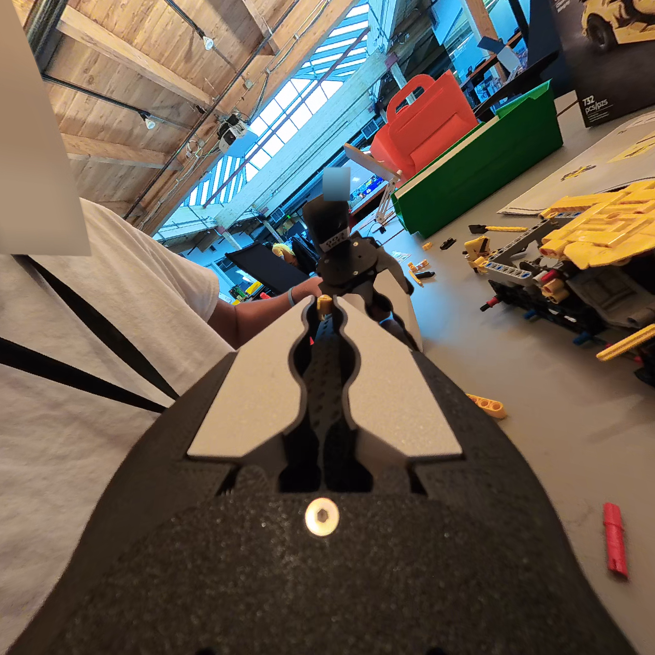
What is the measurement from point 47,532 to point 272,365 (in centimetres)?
21.9

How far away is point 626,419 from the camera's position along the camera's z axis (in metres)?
0.132

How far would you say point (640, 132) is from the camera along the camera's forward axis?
0.331 meters

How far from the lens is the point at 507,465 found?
0.061 m

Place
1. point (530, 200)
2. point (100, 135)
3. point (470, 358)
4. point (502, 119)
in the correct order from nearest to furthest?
point (470, 358)
point (530, 200)
point (502, 119)
point (100, 135)

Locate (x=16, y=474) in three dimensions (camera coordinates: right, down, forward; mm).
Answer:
(-202, 96, 179)

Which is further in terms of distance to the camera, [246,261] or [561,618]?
[246,261]

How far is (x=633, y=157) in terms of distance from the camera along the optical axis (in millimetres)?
295

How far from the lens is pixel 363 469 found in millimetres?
195

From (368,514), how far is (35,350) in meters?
0.285

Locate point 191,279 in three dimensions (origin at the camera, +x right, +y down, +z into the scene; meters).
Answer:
(-0.207, -0.073, 0.418)

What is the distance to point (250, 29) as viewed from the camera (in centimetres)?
369.7

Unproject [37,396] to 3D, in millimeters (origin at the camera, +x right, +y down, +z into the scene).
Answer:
(-214, 51, 203)

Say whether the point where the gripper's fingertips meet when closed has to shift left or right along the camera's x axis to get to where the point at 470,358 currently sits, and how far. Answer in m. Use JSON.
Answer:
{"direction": "right", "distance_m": 0.121}

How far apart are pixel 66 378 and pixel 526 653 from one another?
11.23 inches

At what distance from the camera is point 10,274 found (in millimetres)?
224

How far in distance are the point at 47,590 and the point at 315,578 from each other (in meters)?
0.242

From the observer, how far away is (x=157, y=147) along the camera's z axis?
4.322 metres

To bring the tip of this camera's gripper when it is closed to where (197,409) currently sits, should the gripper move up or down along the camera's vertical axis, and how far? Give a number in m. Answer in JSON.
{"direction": "down", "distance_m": 0.037}

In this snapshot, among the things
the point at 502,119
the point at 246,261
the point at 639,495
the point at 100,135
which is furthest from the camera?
the point at 100,135

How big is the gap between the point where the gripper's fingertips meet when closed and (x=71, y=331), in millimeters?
236

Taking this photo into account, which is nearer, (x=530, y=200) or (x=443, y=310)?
(x=443, y=310)

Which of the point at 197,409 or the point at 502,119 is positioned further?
the point at 502,119

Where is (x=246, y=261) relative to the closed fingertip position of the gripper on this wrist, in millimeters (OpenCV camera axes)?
(-367, -285, 1102)

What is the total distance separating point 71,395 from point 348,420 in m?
0.255

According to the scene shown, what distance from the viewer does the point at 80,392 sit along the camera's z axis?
0.222 m

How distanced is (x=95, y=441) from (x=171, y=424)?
0.700 ft
